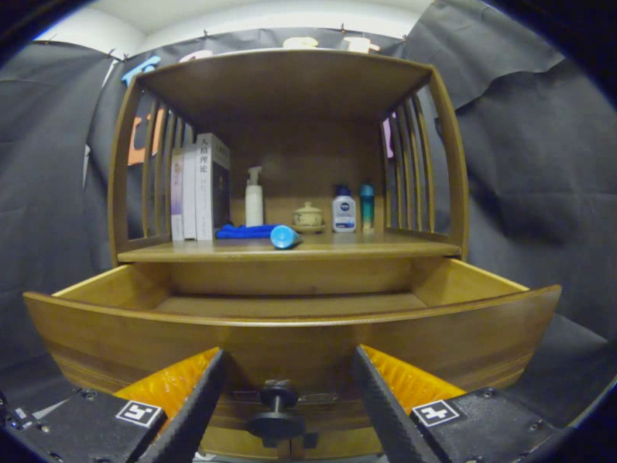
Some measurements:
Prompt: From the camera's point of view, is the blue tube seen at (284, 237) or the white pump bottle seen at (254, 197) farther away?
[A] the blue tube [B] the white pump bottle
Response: B

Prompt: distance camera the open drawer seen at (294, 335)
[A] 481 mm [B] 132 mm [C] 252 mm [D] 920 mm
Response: B

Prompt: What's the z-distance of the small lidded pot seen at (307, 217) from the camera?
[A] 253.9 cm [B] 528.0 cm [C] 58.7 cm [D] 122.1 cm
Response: C

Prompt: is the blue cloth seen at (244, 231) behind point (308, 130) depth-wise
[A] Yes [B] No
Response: B

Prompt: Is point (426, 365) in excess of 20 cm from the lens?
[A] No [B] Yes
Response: A

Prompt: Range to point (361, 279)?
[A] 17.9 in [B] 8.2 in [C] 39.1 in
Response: A

